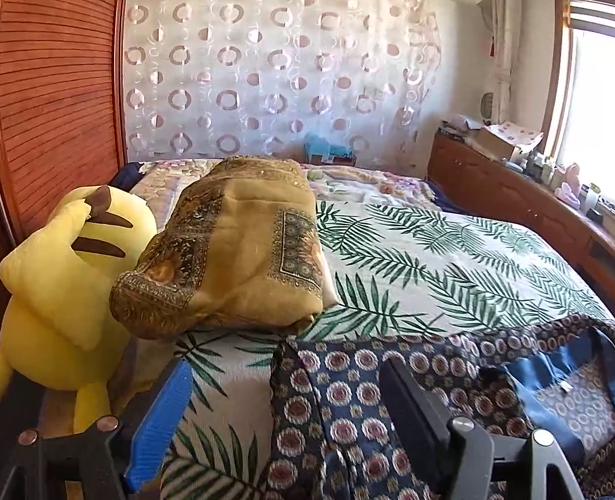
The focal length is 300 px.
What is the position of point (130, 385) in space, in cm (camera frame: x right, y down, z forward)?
(-26.7, 19.9, 37.1)

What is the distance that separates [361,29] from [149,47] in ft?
4.448

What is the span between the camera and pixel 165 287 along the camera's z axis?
0.686 ft

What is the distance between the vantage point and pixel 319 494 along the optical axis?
104 mm

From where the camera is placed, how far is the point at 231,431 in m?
0.158

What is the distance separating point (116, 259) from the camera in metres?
0.403

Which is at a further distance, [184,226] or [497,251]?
[497,251]

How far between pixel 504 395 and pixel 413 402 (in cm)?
13.9

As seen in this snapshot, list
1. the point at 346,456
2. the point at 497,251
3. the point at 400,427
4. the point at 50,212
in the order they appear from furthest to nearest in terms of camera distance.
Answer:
the point at 50,212
the point at 497,251
the point at 346,456
the point at 400,427

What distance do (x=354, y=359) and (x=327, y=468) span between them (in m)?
0.073

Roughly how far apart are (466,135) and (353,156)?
85.6 cm

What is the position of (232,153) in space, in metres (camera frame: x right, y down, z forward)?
(-0.491, -0.659, 1.946)

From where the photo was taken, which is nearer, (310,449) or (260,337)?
(310,449)

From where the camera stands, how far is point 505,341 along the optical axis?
23.1cm

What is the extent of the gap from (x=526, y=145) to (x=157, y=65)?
2.350 meters

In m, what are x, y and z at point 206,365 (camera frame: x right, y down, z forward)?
(-0.071, 0.080, 0.196)

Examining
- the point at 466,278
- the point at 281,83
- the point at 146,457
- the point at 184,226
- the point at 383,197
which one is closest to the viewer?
the point at 146,457

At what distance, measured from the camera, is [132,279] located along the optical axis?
0.202m

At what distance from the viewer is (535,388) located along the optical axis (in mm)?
190

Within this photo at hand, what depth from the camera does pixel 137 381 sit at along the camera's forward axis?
382 millimetres

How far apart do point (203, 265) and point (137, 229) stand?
0.300 m

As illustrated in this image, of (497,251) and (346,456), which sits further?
(497,251)

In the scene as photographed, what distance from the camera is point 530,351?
225 millimetres
